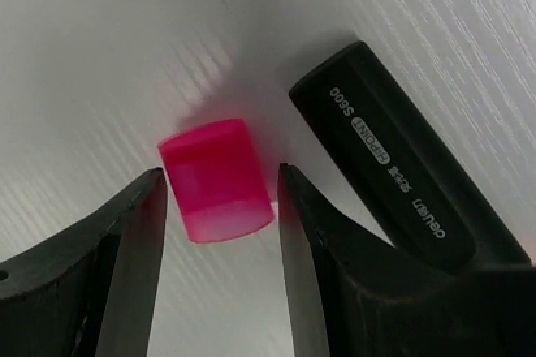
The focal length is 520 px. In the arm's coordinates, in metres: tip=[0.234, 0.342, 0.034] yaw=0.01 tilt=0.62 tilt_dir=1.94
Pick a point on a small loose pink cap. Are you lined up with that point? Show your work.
Small loose pink cap: pixel (214, 177)
Where the gripper would land if lowered vertically: (221, 177)
Gap right in the image ≈ 0.001 m
Gap up in the image ≈ 0.003 m
Image right, in the arm's axes = (cos(yaw), sin(yaw)) = (cos(0.01), sin(0.01)) = (1.000, 0.010)
Image up, in the arm's axes = (-sin(yaw), cos(yaw)) = (-0.010, 1.000)
Move = gap right * image right + gap up * image up = 0.001 * (1.000, 0.010) + 0.003 * (-0.010, 1.000) = (0.001, 0.003) m
New position = tip + move = (0.234, 0.342) + (0.001, 0.003) = (0.235, 0.345) m
Distance to move = sqrt(0.001^2 + 0.003^2) = 0.003 m
Lined up (within 0.02 m)? 0.003 < 0.02, so yes
